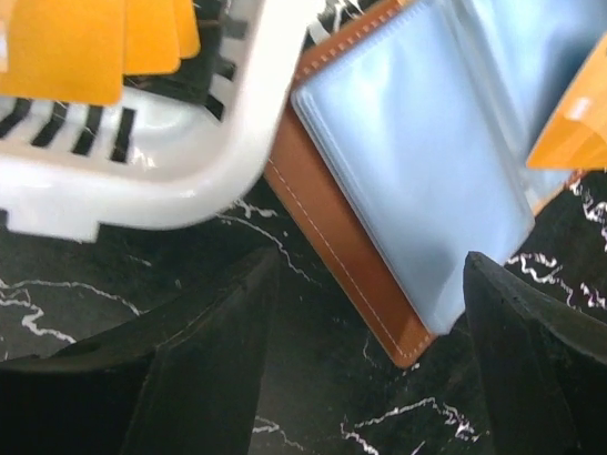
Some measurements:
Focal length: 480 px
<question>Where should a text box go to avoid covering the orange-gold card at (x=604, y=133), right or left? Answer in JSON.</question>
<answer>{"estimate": "left"}</answer>
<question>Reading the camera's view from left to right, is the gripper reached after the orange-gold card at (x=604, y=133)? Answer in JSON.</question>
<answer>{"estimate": "no"}</answer>
